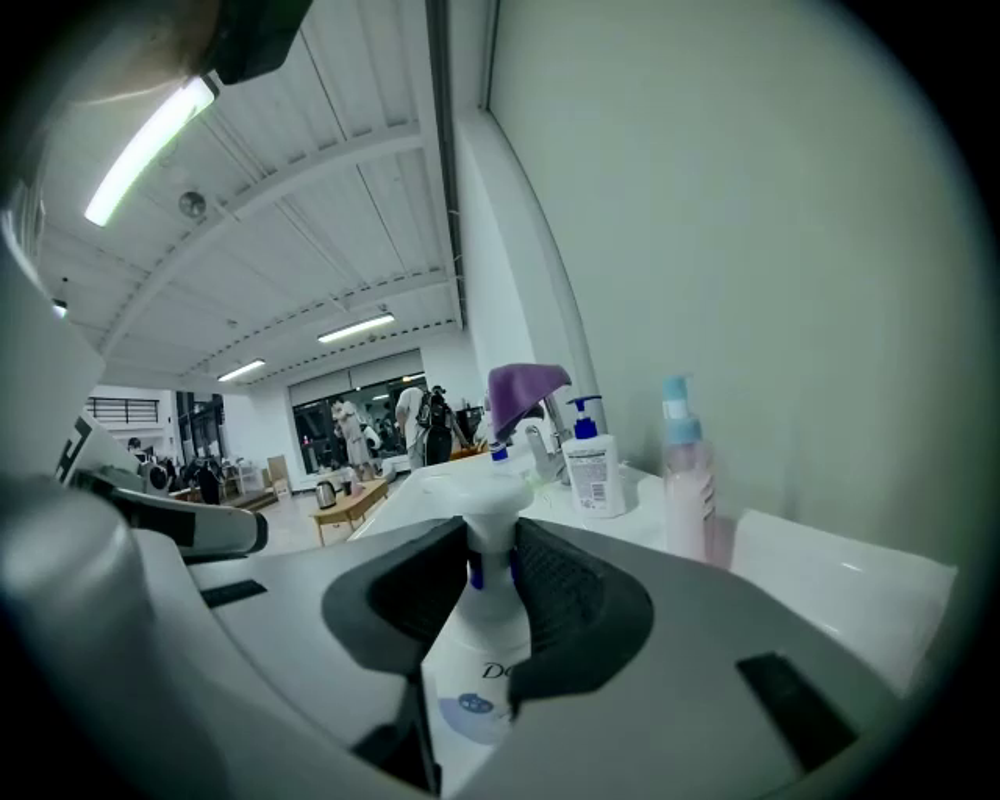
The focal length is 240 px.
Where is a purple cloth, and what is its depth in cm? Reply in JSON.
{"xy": [519, 388], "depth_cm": 44.8}
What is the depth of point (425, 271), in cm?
282.6
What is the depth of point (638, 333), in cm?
50.4
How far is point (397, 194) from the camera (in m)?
1.50
